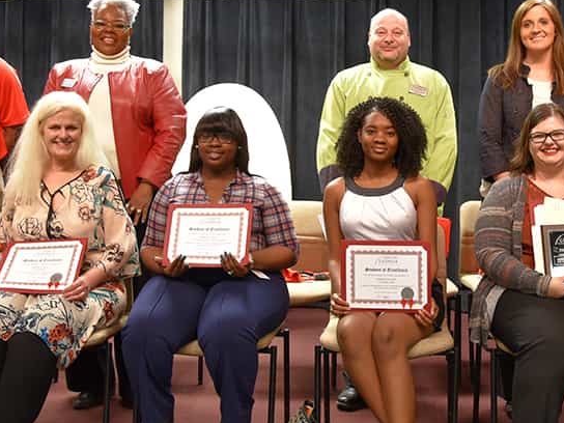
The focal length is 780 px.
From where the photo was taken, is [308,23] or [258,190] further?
[308,23]

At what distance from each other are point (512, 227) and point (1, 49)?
525cm

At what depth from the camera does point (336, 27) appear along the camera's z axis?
6344mm

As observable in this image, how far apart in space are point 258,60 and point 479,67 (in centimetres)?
183

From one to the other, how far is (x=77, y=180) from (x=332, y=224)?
1012 millimetres

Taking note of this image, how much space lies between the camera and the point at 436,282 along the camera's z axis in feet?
9.54

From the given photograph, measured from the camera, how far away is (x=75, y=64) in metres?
3.84

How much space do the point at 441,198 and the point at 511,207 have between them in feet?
2.07

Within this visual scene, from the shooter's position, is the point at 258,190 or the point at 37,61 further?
the point at 37,61

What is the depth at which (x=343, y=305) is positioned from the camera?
9.19 ft

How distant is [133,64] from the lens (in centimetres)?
380

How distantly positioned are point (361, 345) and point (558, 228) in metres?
0.82

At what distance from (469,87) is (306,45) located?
4.56 feet

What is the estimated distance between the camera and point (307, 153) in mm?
6453

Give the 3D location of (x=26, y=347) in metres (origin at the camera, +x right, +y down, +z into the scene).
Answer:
(-0.86, 0.46, 2.76)

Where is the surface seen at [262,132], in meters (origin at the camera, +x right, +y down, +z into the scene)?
(-0.14, -0.61, 5.97)

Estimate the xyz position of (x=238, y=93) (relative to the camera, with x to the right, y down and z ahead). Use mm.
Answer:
(-328, -920, 6109)

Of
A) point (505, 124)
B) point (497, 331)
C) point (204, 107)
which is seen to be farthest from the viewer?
point (204, 107)

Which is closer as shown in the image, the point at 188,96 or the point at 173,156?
the point at 173,156

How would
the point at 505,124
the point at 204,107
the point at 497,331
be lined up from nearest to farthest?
the point at 497,331 < the point at 505,124 < the point at 204,107

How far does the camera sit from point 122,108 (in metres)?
3.74

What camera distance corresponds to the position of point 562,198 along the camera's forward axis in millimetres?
2813

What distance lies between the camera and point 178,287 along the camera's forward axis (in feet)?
9.92
